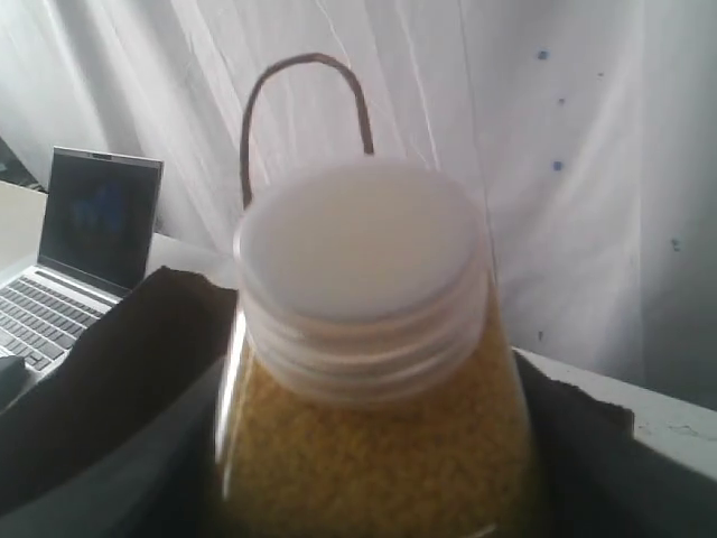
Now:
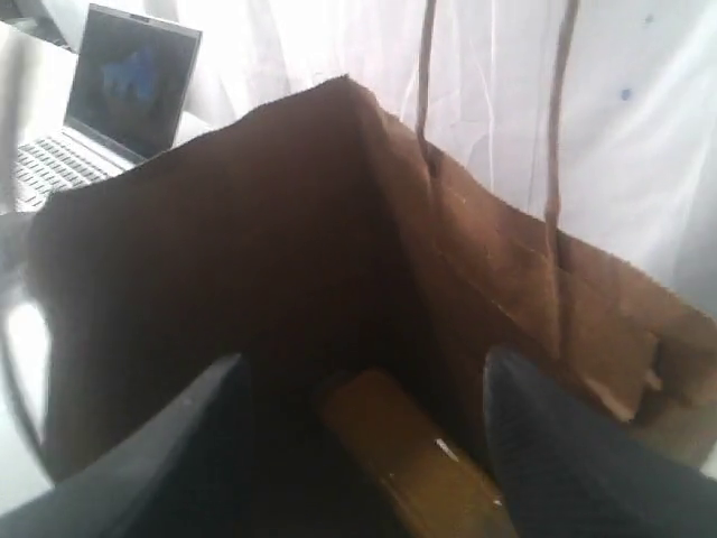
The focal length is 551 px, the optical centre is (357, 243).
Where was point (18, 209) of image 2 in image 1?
[1, 354]
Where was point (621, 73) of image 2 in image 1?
[549, 147]
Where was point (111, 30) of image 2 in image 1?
[76, 171]
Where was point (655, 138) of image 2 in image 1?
[593, 199]
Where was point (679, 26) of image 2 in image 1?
[589, 101]
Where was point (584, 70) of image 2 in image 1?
[516, 148]
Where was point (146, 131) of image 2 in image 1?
[119, 260]
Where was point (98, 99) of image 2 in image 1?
[69, 235]
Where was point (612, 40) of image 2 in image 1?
[534, 120]
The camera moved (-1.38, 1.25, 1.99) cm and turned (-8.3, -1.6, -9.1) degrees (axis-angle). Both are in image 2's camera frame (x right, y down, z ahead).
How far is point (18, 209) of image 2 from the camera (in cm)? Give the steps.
In image 1: (1, 354)
Lens distortion: small
Without the rotation = (1, 354) rotated by (8.3, 1.6, 9.1) degrees = (20, 217)
Disparity in y = 217 − 209 = 8 px, too small to triangulate
Depth by eye ≈ 70.4 cm
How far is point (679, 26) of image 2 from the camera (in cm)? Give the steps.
In image 1: (589, 101)
Lens distortion: small
Without the rotation = (589, 101) rotated by (8.3, 1.6, 9.1) degrees = (646, 53)
Disparity in x = 646 − 679 = -33 px
Pixels from centre = 646 − 357 = 289 px
Depth = (focal length × move right − pixels from centre × move ahead) / disparity = (551 × (-1.38) − 289 × 1.99) / (-33) = (-760.38 − 575.11) / (-33) = -1335.49 / (-33) = 40.5 cm
